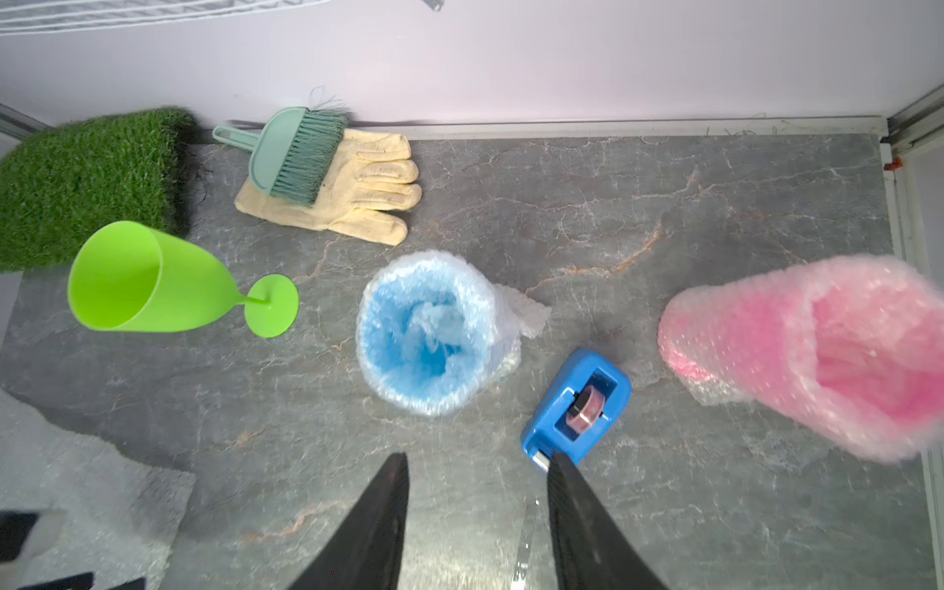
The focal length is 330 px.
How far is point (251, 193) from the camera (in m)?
0.436
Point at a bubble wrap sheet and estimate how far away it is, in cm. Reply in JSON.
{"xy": [123, 500], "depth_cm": 40.0}
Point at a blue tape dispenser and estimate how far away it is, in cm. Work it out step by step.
Location: (585, 402)
Edges: (538, 464), (611, 363)
Size in the image = sqrt((611 - 538)**2 + (464 - 363)**2) = 125 px
Real size ~ 11.0 cm
Distance = focal length * real size / size in the image = 330 * 11.0 / 125 = 29.0 cm
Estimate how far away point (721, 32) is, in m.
0.287
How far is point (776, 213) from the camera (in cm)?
35.5
